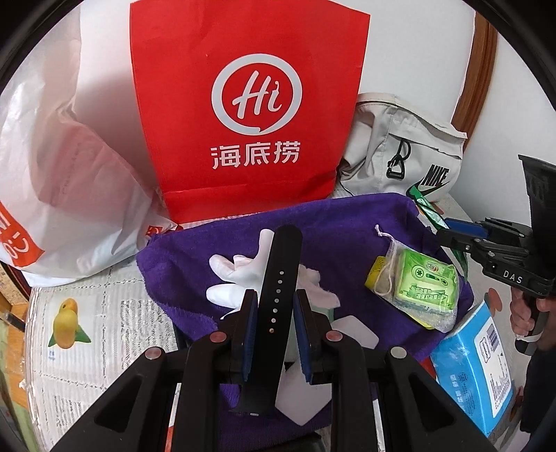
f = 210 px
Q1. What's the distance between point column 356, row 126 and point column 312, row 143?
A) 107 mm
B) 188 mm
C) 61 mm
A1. A

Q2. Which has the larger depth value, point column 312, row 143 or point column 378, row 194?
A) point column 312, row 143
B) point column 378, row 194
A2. B

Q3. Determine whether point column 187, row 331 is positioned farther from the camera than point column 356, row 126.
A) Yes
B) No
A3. B

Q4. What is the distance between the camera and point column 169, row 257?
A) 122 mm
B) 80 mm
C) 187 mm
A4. C

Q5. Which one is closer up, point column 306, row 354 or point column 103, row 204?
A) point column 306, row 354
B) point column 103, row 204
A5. A

